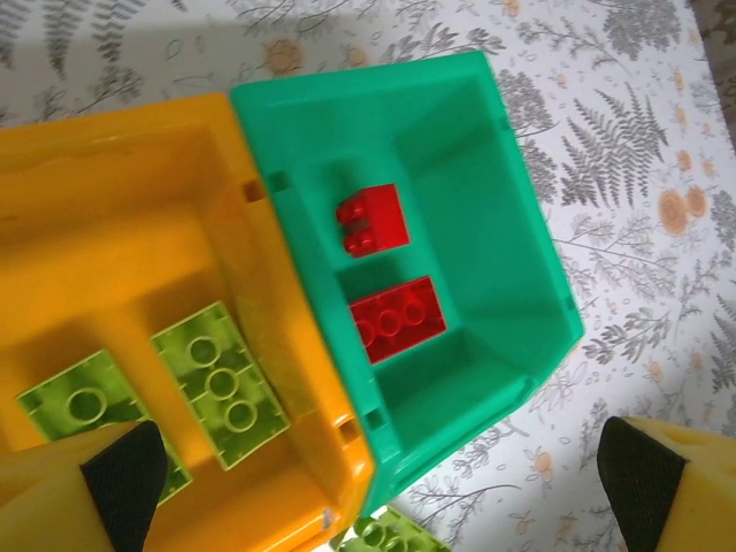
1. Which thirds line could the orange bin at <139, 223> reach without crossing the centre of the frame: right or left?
left
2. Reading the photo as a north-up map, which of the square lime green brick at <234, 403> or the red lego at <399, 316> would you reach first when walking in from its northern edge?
the red lego
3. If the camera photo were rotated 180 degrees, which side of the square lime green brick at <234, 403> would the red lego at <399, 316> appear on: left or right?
left
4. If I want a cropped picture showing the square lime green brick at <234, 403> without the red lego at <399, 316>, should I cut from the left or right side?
right
